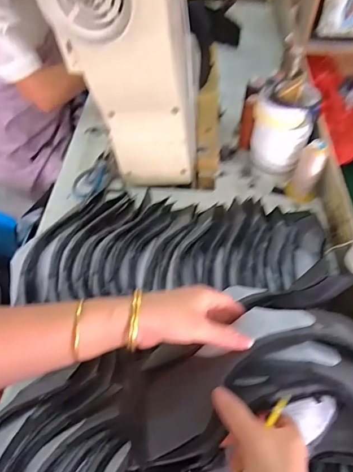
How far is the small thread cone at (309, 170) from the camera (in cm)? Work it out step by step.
Edge pixels: (322, 139), (294, 201)
True span ≈ 13.3 cm
Span in pixels = sqrt((322 - 294)^2 + (201 - 139)^2) = 68 px
Focal length ≈ 360 px
Depth = focal length * true span / span in pixels = 360 * 13.3 / 68 = 70.4 cm
